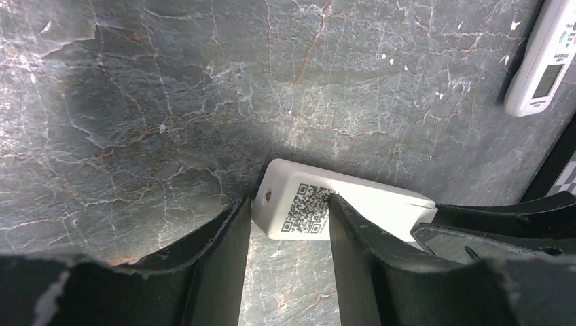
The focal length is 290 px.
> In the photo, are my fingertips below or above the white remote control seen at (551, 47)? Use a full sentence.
The fingertips appear below the white remote control seen at (551, 47) in the photo.
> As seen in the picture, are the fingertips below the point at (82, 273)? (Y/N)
N.
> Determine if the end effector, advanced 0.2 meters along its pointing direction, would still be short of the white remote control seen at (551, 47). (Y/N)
N
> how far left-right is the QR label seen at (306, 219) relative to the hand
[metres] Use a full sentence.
The left-right offset of the QR label seen at (306, 219) with respect to the end effector is 0.009 meters right.
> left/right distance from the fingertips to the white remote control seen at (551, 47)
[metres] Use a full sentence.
Relative to the jaws, the side-to-side position of the white remote control seen at (551, 47) is 0.183 meters right.
